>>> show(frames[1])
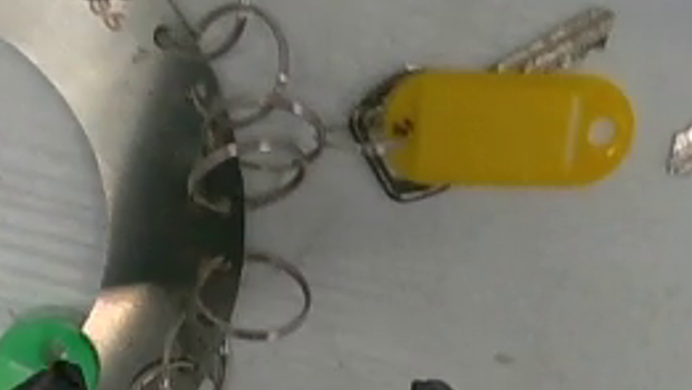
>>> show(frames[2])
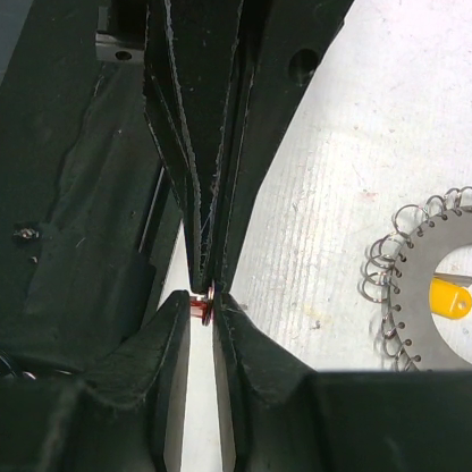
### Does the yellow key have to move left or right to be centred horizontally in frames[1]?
left

